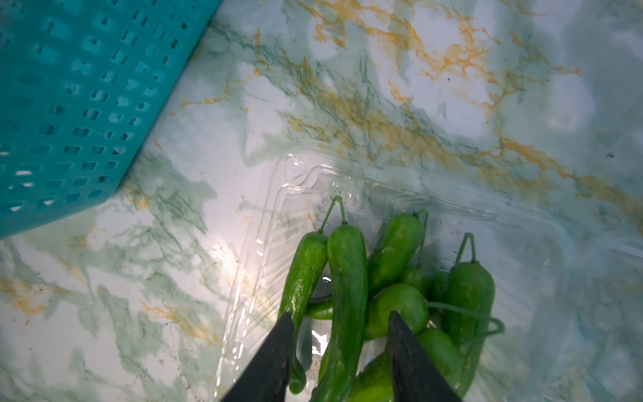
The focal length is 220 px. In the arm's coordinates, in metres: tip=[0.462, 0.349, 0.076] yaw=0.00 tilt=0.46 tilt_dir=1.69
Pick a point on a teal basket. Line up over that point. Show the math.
Teal basket: pixel (92, 57)
Spot straight below the gripper: (336, 302)
Error right in the picture ≈ -0.118 m
Error up in the picture ≈ 0.112 m
Picture right, in the arm's axes = (cos(yaw), sin(yaw)) = (cos(0.00), sin(0.00)) = (1.000, 0.000)
Picture up, in the arm's axes = (-sin(yaw), cos(yaw)) = (0.000, 1.000)
Move = error right × picture right + error up × picture up = -0.118 × (1.000, 0.000) + 0.112 × (0.000, 1.000) = (-0.118, 0.112) m
Target = tip + move = (0.462, 0.349) + (-0.118, 0.112) = (0.344, 0.461) m
Distance to move = √((-0.118)² + 0.112²) = 0.163 m
Already lined up (within 0.02 m)? 0.163 ≥ 0.02, so no
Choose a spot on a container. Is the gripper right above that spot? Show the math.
Container: pixel (523, 245)
Spot straight below the gripper: (336, 302)
Error right in the picture ≈ 0.120 m
Error up in the picture ≈ 0.023 m
Picture right, in the arm's axes = (cos(yaw), sin(yaw)) = (cos(0.00), sin(0.00)) = (1.000, 0.000)
Picture up, in the arm's axes = (-sin(yaw), cos(yaw)) = (0.000, 1.000)
Move = error right × picture right + error up × picture up = 0.120 × (1.000, 0.000) + 0.023 × (0.000, 1.000) = (0.120, 0.023) m
Target = tip + move = (0.462, 0.349) + (0.120, 0.023) = (0.582, 0.372) m
Distance to move = √(0.120² + 0.023²) = 0.122 m
Lined up (within 0.02 m)? 0.122 ≥ 0.02, so no
